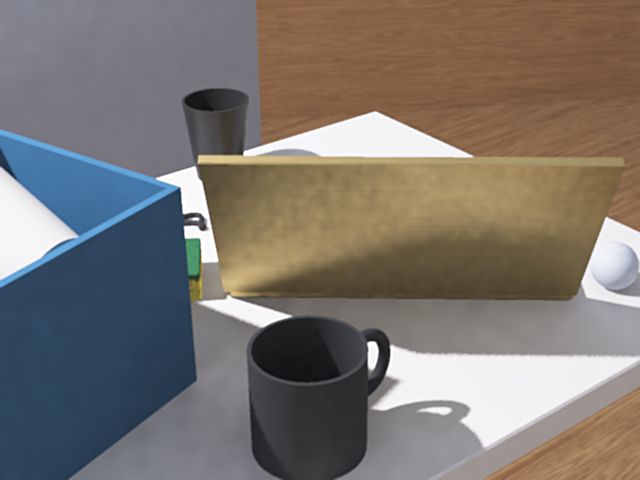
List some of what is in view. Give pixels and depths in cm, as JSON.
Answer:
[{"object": "mug", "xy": [315, 412], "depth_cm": 69.0}, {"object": "laptop", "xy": [406, 225], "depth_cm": 82.9}]

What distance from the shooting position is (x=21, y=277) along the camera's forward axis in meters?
0.637

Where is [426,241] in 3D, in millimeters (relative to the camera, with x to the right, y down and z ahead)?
(87, 1, 848)

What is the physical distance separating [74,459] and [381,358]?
231mm

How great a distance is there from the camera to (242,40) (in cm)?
149.2

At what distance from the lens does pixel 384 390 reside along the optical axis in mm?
811

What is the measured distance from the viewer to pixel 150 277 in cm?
74.1

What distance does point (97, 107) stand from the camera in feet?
4.561

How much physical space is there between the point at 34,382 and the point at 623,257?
0.516 m

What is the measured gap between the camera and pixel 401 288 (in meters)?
0.914

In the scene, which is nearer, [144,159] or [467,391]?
[467,391]

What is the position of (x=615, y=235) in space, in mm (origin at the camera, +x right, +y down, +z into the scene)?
(291, -4, 1026)

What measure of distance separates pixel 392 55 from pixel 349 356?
2959 mm

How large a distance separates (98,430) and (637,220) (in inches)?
97.86

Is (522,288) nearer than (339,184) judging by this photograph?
No

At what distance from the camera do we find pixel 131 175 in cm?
76.0

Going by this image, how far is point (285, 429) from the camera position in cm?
70.0
